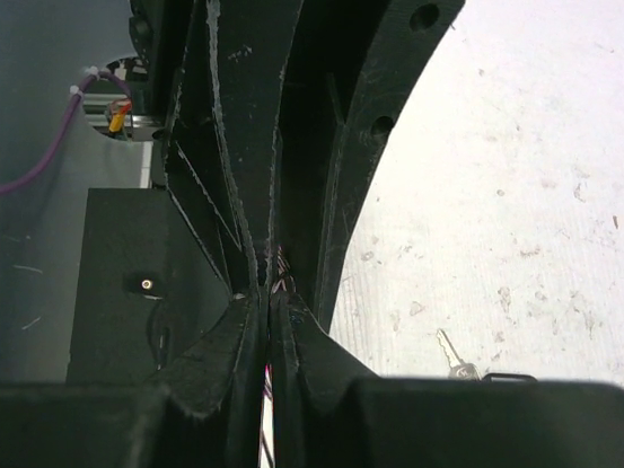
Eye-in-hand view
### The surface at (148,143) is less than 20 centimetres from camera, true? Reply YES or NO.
NO.

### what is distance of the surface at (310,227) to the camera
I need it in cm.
Around 15.4 centimetres.

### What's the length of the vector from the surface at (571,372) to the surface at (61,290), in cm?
Around 42.4 centimetres.

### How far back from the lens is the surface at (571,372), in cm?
Around 41.5 centimetres.

